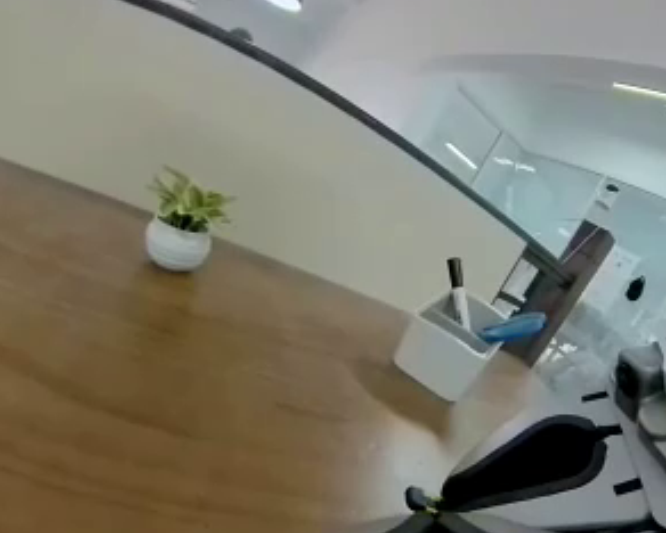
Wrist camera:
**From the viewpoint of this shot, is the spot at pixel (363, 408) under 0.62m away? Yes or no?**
Yes

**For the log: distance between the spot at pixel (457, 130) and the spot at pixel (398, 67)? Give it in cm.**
93.3cm

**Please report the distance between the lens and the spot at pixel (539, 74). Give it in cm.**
204.1cm

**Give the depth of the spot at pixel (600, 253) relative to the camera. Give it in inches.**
51.2in

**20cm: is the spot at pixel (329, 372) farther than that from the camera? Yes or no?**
Yes

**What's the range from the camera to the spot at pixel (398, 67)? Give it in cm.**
348.0cm

